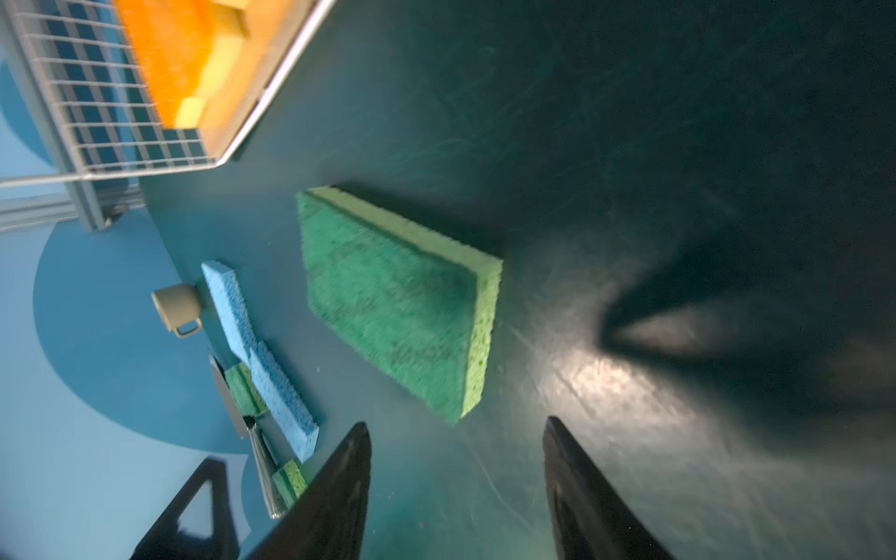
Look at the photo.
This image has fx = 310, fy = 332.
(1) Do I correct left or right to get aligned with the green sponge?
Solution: In this image, the green sponge sits on the gripper's left.
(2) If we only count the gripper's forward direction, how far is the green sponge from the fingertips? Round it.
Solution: For the fingertips to be even with the green sponge, the arm must advance 5cm.
